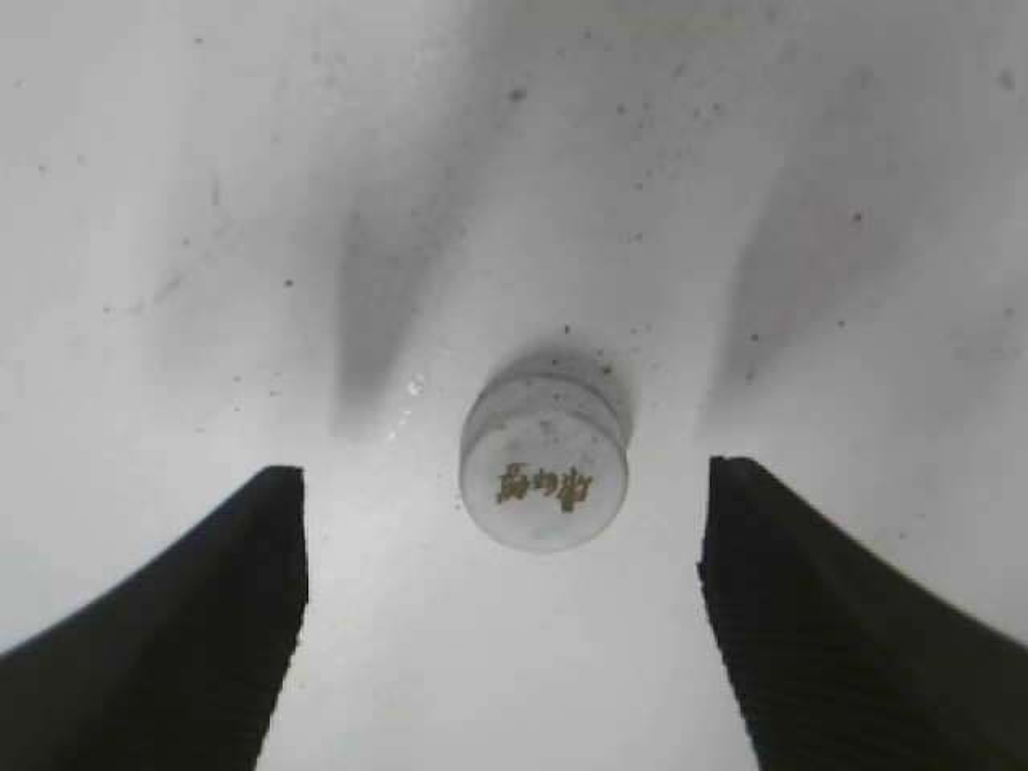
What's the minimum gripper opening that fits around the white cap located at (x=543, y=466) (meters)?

approx. 0.027 m

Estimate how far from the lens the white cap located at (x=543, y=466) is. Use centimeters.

approx. 12.9 cm

